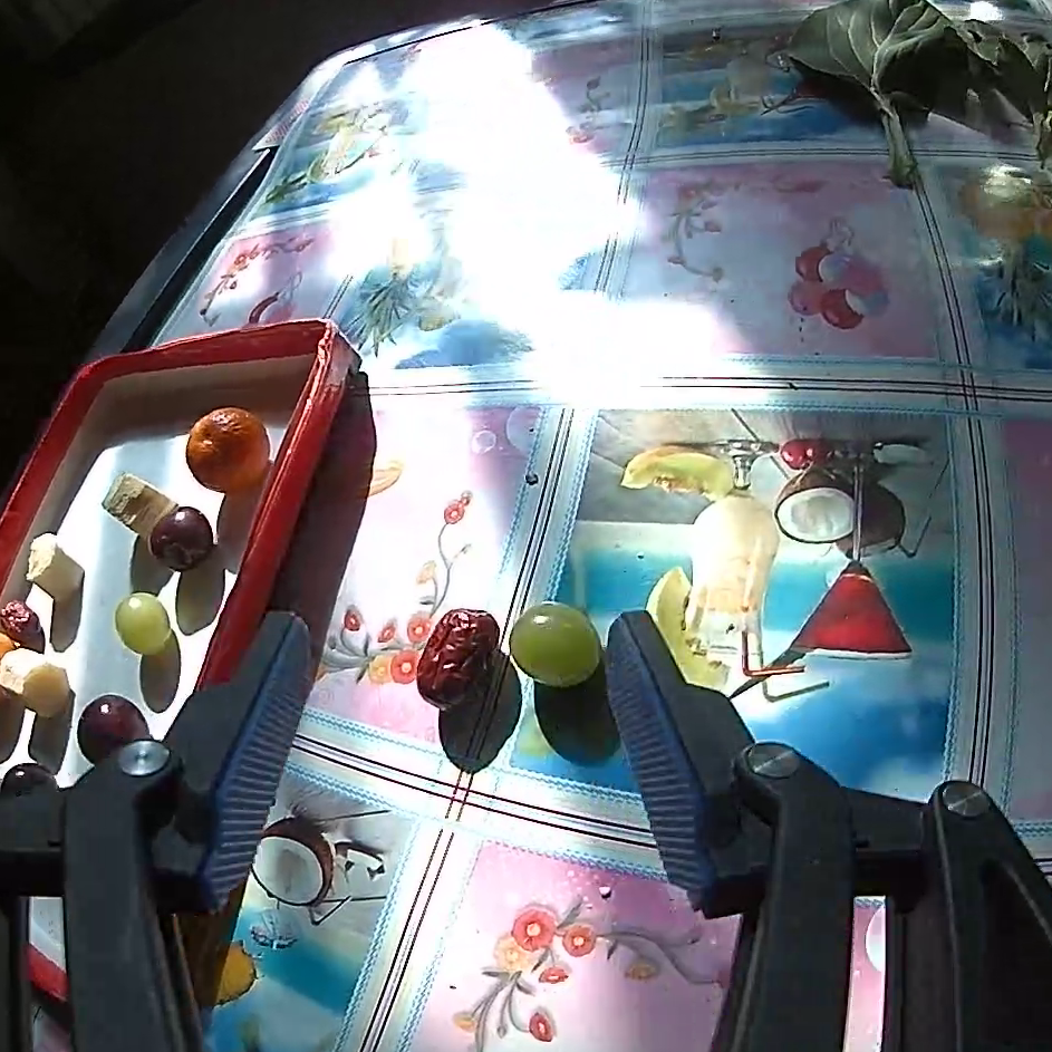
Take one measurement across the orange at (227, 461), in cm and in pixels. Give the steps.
Actual size ≈ 3.5 cm
Opposite edges: (227, 407), (227, 492)
Size in the image = 492 - 407 = 85 px
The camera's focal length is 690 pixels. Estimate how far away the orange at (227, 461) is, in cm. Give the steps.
Distance from the camera = focal length · actual size / size in the image = 690 · 3.5 / 85 = 28.4 cm
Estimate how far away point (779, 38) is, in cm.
32.4
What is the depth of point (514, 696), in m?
0.194
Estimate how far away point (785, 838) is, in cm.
6.0
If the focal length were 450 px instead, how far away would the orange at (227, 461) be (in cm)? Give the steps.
Distance from the camera = focal length · actual size / size in the image = 450 · 3.5 / 85 = 18.5 cm
